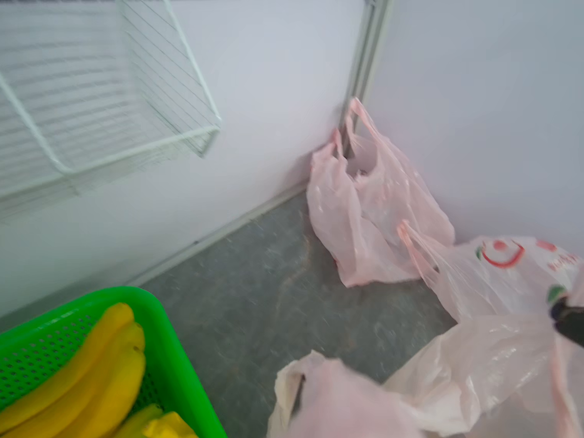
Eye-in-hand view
Seen from the wrist camera, if the yellow banana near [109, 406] were carried over to a box held by the gripper, which way would the yellow banana move, left or right? -> right
When packing items in order from the camera's right side to its left side, would the gripper be packed before the yellow banana? -> yes
